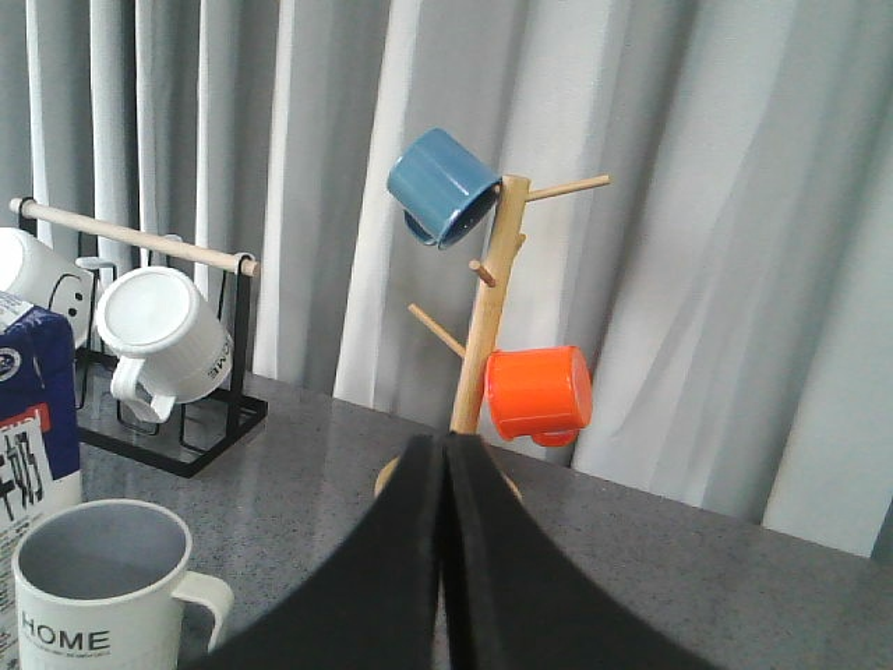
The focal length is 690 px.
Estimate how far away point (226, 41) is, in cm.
68.2
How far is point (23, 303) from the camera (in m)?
0.367
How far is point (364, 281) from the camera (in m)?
0.719
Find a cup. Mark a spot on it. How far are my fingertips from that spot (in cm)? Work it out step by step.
Where the fingertips would meet: at (459, 507), depth: about 11.7 cm
Cup: at (156, 321), depth: about 52.0 cm
Forward = object depth - fingertip depth = 52.0 - 11.7 = 40.3 cm
Right of the fingertips: about -21.7 cm
Down from the fingertips: about -3.0 cm
Total distance = sqrt(forward^2 + right^2 + down^2) = sqrt(40.3^2 + (-21.7)^2 + (-3.0)^2) = 45.9 cm
